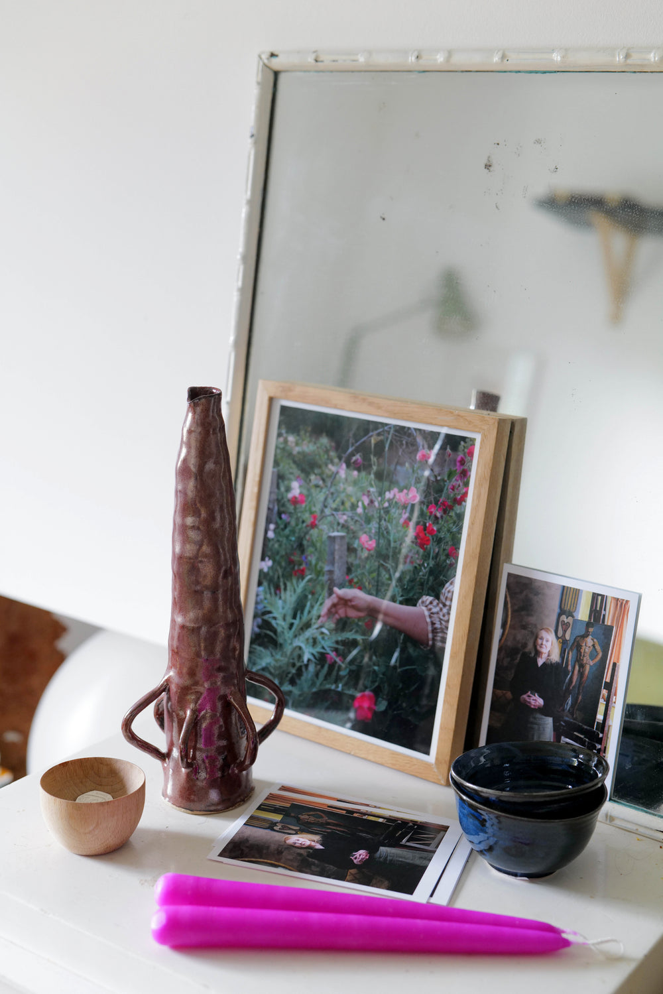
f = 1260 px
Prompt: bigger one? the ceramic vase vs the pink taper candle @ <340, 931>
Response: the ceramic vase

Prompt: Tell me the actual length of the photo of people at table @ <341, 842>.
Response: 17 cm

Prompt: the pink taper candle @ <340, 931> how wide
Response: 2 cm

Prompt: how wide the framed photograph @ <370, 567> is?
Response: 21 cm

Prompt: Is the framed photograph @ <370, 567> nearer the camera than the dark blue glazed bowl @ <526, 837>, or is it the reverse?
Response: the dark blue glazed bowl

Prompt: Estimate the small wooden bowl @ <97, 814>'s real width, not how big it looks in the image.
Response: 7 cm

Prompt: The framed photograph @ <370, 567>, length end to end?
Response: 31 cm

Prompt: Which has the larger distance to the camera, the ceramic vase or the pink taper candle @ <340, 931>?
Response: the ceramic vase

